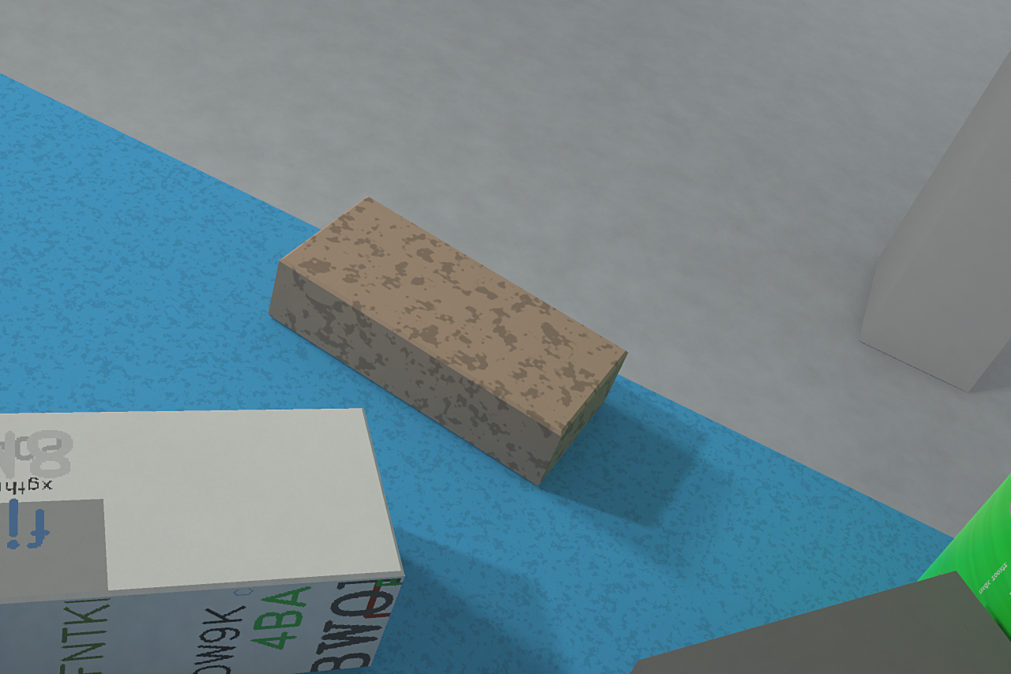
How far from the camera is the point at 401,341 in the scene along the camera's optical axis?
31.3 cm

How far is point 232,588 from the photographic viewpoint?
0.229 m

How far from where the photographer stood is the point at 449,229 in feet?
5.905

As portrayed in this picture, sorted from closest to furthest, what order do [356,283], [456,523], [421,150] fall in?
[456,523] < [356,283] < [421,150]

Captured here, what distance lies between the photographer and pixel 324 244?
32.9 cm

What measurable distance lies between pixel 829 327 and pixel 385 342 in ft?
5.457

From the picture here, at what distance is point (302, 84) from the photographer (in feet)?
6.446

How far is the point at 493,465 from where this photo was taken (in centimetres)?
31.8

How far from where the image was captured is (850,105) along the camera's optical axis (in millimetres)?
2461

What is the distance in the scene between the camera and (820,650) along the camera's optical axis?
0.232 metres

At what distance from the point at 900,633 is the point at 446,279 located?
0.152 m

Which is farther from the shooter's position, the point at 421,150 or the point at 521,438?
the point at 421,150

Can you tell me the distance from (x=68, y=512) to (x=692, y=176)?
1936mm

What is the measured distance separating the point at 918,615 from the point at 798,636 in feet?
0.099

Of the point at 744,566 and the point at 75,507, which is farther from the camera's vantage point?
the point at 744,566

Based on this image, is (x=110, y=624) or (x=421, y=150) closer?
(x=110, y=624)

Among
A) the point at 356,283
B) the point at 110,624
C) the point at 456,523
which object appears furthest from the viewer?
the point at 356,283

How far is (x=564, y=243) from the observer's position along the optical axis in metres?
1.854

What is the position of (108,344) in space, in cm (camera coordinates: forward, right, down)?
(31.1, -10.2, 0.2)

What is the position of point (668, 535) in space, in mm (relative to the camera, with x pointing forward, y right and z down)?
(317, 43, 52)

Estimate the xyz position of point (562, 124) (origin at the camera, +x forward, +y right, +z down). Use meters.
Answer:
(2.101, 0.100, -0.370)

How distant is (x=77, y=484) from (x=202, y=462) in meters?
0.025
